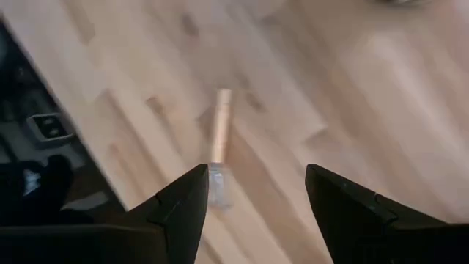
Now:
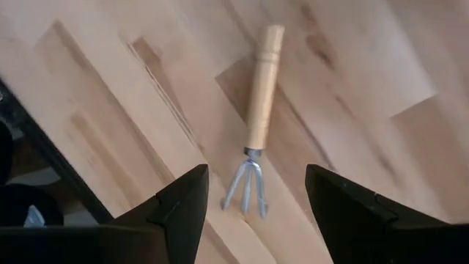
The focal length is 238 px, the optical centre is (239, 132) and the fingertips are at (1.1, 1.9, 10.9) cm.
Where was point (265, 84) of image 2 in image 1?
[221, 122]
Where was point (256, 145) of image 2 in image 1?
[217, 160]
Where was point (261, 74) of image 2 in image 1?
[218, 117]
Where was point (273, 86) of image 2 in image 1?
[226, 124]
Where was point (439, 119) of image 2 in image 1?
[331, 142]
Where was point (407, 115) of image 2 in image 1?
[311, 140]
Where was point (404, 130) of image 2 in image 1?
[311, 150]
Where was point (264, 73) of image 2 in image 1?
[220, 116]
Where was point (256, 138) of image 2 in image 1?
[217, 156]
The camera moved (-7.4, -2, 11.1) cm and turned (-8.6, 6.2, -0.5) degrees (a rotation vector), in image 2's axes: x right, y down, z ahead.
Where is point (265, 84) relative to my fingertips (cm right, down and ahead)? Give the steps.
In image 1: (221, 122)
Lens distortion: small
Corrected for the turn = (221, 122) rotated by (8.6, -6.2, 0.5) degrees = (194, 85)
Shift in x = 194 - 265 = -71 px
Pixels from centre = 194 - 239 = -45 px
Depth = (focal length * move right - pixels from centre * move ahead) / shift = (238 * (-7.4) - (-45) * 11.1) / (-71) = (-1761.2 - (-499.5)) / (-71) = -1261.7 / (-71) = 17.8 cm
Right of the camera = (x - centre x) * depth / focal length = (265 - 239) * 17.8 / 238 = 1.9 cm
Down from the camera = (y - centre y) * depth / focal length = (84 - 132) * 17.8 / 238 = -3.6 cm
From the fingertips = (right, down, depth) - fingertips = (1.9, -3.6, 17.8) - (1.1, 1.9, 10.9) = (0.8, -5.5, 6.9) cm
If I closed now, would that point be between the fingertips? no
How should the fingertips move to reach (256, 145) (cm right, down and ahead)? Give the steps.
In image 1: (217, 160)
Lens distortion: small
Corrected for the turn = (217, 160) rotated by (8.6, -6.2, 0.5) degrees = (191, 124)
Shift in x = 191 - 256 = -65 px
Pixels from centre = 191 - 239 = -48 px
Depth = (focal length * move right - pixels from centre * move ahead) / shift = (238 * (-7.4) - (-48) * 11.1) / (-65) = (-1761.2 - (-532.8)) / (-65) = -1228.4 / (-65) = 18.9 cm
Right of the camera = (x - centre x) * depth / focal length = (256 - 239) * 18.9 / 238 = 1.3 cm
Down from the camera = (y - centre y) * depth / focal length = (145 - 132) * 18.9 / 238 = 1.0 cm
From the fingertips = (right, down, depth) - fingertips = (1.3, 1.0, 18.9) - (1.1, 1.9, 10.9) = (0.2, -0.9, 8.0) cm
If I closed now, would that point be between the fingertips? no
